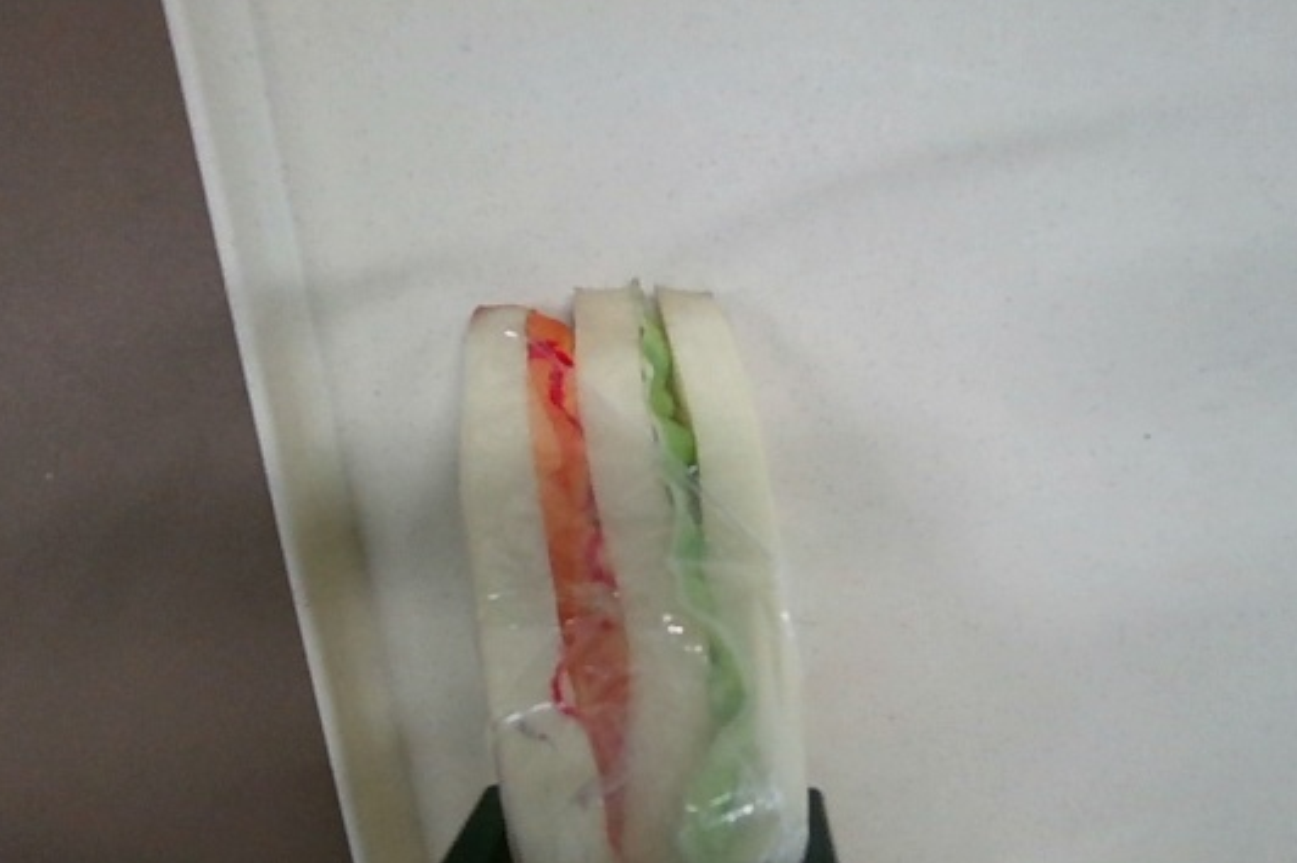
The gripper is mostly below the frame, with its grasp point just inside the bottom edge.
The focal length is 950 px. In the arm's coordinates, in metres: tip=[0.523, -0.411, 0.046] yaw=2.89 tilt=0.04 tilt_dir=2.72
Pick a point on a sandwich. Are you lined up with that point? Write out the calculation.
Sandwich: pixel (625, 666)
Going straight down, the gripper lands at: (658, 835)
Error right in the picture ≈ -0.003 m
Error up in the picture ≈ 0.037 m
Picture right, in the arm's axes = (cos(yaw), sin(yaw)) = (cos(2.89), sin(2.89)) = (-0.969, 0.249)
Picture up, in the arm's axes = (-sin(yaw), cos(yaw)) = (-0.249, -0.969)
Move = error right * picture right + error up * picture up = -0.003 * (-0.969, 0.249) + 0.037 * (-0.249, -0.969) = (-0.006, -0.037) m
Target = tip + move = (0.523, -0.411) + (-0.006, -0.037) = (0.517, -0.448) m
Length of the move = sqrt((-0.006)^2 + (-0.037)^2) = 0.037 m
Lined up (within 0.02 m)? 0.037 >= 0.02, so no
